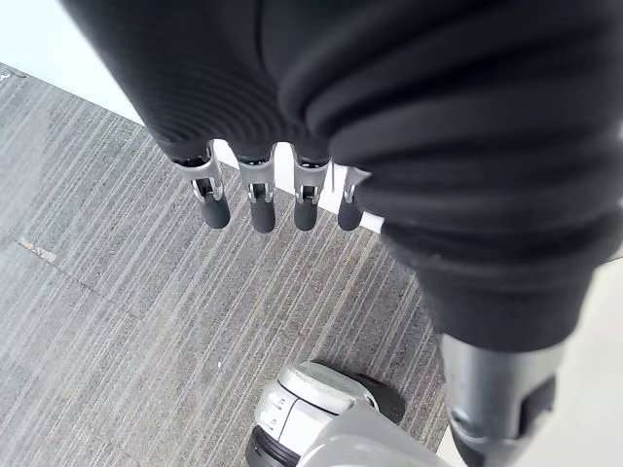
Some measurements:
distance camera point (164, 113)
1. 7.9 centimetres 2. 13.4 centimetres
1.
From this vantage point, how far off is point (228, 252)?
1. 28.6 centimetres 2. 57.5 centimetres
2.
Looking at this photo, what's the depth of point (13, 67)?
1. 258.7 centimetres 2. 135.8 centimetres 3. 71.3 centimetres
3.
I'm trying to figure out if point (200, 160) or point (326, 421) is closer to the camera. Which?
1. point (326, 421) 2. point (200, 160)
2.
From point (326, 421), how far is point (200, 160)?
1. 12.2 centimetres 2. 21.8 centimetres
2.
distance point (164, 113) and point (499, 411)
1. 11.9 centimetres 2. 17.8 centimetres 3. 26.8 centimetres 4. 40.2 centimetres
1.
